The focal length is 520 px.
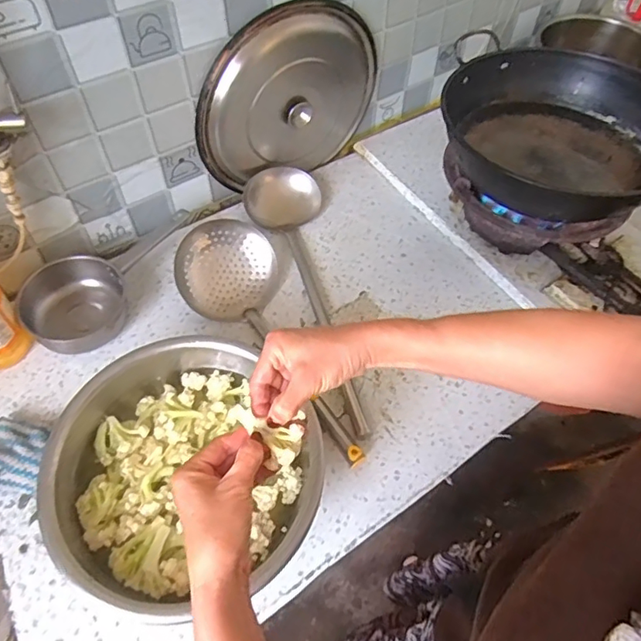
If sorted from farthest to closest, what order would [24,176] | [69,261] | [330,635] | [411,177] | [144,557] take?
1. [330,635]
2. [411,177]
3. [69,261]
4. [24,176]
5. [144,557]

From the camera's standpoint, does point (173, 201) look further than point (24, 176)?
Yes

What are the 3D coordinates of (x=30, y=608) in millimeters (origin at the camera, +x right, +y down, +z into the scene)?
(-329, 323, 614)

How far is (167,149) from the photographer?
82.0 cm

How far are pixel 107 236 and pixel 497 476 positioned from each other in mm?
1138

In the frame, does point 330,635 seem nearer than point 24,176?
No

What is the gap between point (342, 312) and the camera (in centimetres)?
86.2

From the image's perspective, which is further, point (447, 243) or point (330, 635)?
point (330, 635)

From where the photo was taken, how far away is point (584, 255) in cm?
87.0

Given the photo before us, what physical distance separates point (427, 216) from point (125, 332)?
568 millimetres

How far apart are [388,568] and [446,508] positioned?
8.53 inches

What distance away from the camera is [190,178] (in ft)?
2.92

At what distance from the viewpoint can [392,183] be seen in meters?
1.01

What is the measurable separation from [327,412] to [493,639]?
48.2 cm

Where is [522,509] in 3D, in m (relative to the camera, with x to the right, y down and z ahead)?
(0.521, 0.482, 1.415)

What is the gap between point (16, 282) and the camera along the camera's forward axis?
812 mm

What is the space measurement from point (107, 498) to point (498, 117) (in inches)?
32.56

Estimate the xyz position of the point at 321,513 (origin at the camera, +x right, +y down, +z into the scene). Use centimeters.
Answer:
(0.1, 24.6, 69.7)

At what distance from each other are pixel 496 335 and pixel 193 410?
0.41 meters

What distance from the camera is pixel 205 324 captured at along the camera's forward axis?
0.83 metres

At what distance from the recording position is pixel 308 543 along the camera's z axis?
67.7 centimetres

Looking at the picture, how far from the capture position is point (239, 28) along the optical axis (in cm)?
73.7

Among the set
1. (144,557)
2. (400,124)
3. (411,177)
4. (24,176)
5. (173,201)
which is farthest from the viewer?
(400,124)
